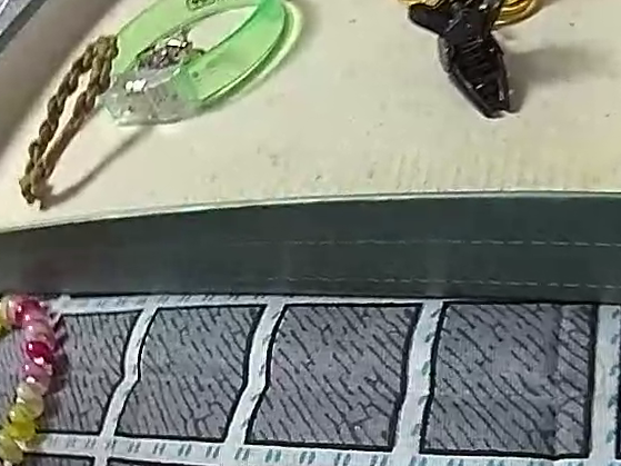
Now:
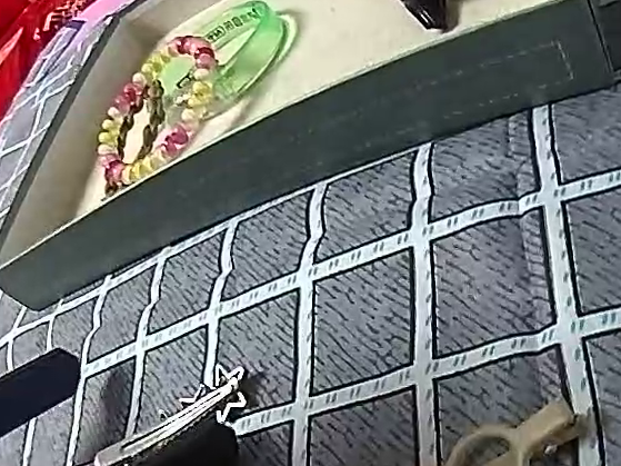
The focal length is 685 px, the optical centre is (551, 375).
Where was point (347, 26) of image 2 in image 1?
[366, 55]
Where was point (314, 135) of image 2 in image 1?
[284, 243]
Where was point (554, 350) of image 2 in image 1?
out of view
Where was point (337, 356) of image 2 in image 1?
out of view
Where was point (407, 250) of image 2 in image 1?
out of view
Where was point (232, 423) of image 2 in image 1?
out of view
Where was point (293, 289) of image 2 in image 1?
out of view
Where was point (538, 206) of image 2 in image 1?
out of view
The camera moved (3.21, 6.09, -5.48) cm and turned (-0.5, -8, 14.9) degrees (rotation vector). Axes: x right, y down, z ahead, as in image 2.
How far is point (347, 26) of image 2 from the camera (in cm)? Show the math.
Same point in image 1: (366, 55)
Lens distortion: too large to triangulate
Depth by eye ≈ 25.5 cm
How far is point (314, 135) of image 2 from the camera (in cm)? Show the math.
Same point in image 1: (284, 243)
Lens distortion: too large to triangulate
Depth by eye ≈ 19.7 cm
